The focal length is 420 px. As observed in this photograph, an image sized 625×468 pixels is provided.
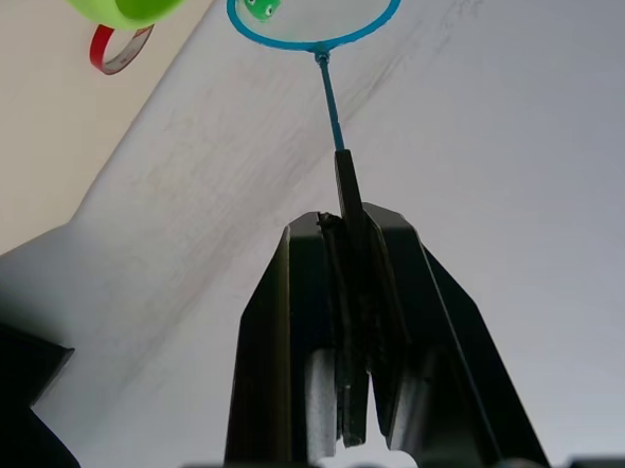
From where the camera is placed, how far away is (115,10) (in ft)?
0.65

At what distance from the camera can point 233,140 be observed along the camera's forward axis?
0.64 m

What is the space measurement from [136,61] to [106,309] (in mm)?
496

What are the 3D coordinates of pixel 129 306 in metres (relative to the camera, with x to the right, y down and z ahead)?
(-0.340, 0.135, 0.759)

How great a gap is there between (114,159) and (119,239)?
15.0cm

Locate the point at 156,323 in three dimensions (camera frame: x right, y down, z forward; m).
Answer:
(-0.293, 0.168, 0.768)

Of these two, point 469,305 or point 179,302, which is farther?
point 179,302

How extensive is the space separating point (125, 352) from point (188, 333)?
14.0 cm

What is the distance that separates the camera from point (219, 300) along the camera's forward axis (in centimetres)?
74.0

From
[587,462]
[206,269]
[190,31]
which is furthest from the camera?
[206,269]

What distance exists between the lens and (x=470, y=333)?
0.212 feet

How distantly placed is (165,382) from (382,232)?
84.4 cm

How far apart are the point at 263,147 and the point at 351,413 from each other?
0.60 m

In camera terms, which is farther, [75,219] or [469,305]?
[75,219]

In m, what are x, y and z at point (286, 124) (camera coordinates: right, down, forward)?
(-0.039, -0.166, 0.628)

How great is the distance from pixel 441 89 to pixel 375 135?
0.356 ft

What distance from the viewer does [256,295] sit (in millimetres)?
70

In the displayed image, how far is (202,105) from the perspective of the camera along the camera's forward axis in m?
0.61

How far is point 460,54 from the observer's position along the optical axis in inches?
22.40

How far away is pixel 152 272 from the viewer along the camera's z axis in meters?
0.73

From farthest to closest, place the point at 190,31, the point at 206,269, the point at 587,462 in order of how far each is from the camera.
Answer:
1. the point at 206,269
2. the point at 190,31
3. the point at 587,462

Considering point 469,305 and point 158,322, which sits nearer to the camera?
point 469,305

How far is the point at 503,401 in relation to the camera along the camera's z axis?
63 millimetres
